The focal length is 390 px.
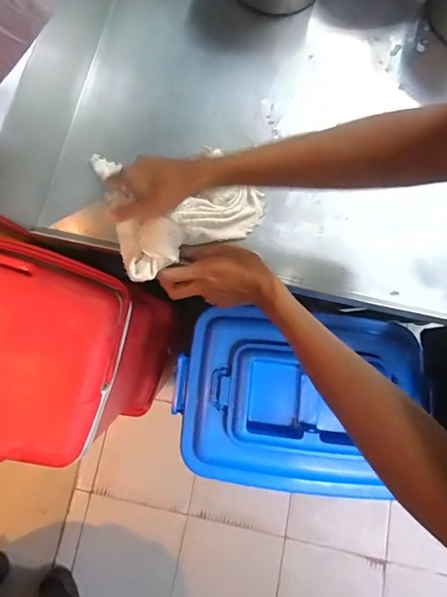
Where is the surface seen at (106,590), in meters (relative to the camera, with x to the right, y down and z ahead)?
(-0.329, 0.798, 1.241)

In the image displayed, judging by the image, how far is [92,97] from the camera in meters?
0.580

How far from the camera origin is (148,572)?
1265 millimetres

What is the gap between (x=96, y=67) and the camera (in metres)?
0.567

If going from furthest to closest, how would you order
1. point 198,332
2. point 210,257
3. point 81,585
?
point 81,585 → point 198,332 → point 210,257

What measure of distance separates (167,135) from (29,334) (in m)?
0.371

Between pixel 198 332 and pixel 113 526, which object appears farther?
pixel 113 526

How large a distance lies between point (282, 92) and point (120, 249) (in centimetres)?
33.0

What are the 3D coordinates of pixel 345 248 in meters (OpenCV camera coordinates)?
(0.167, -0.073, 0.531)

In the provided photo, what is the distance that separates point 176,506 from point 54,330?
0.884 meters

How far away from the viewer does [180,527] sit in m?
1.279

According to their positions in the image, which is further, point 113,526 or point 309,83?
point 113,526

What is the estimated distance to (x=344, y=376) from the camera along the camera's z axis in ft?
1.296

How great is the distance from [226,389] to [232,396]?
1.6 centimetres

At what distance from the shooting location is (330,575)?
4.155 ft

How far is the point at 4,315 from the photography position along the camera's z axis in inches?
23.88

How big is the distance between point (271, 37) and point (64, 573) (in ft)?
4.657

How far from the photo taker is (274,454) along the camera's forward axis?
0.752 metres

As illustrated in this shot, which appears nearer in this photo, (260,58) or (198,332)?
(260,58)

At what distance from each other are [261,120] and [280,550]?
1226 millimetres

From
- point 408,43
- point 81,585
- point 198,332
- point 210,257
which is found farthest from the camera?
point 81,585

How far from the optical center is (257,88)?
53.7cm

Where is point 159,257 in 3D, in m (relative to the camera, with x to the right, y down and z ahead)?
(-0.079, -0.055, 0.475)
